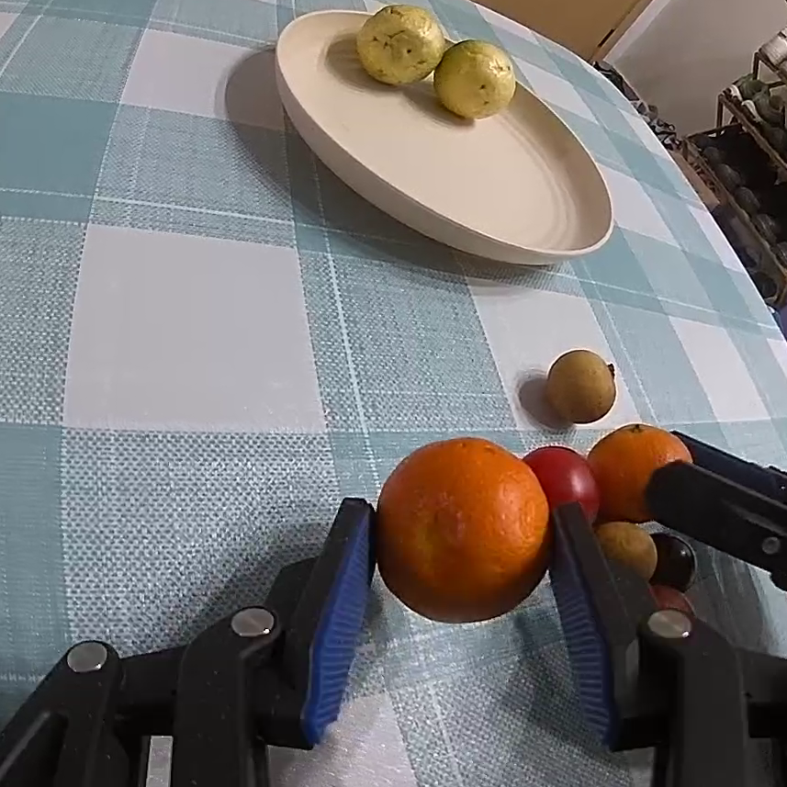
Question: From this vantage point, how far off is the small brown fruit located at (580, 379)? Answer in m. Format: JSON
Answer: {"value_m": 0.241}

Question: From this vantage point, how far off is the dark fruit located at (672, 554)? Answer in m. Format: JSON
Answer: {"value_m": 0.177}

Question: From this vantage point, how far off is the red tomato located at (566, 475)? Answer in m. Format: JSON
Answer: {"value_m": 0.162}

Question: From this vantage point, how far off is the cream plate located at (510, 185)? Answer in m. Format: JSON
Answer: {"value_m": 0.335}

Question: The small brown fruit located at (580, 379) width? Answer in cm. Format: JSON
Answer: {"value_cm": 3.1}

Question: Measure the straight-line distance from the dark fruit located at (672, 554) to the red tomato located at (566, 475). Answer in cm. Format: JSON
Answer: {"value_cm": 5.5}

